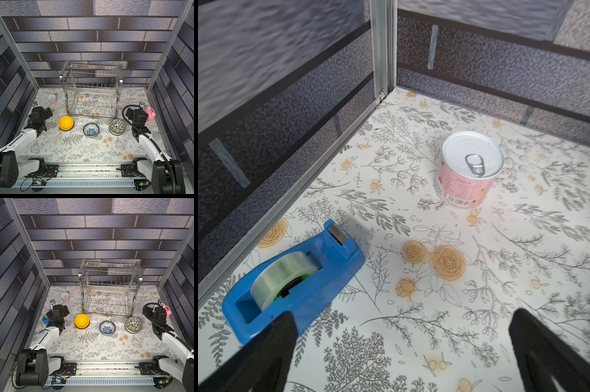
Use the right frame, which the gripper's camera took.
Along the approach direction, how far is the pink-and-white can seen at 471,170 past the fingertips? Give it in centimeters. Roughly is fine. Return JSON. -> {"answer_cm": 18}
What about the blue tape dispenser seen at 294,285, within 11 centimeters of the jaw tips? Return JSON. -> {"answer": false}
Before grasping the pink-and-white can seen at 471,170, does the gripper need to go left? Return JSON. -> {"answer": false}
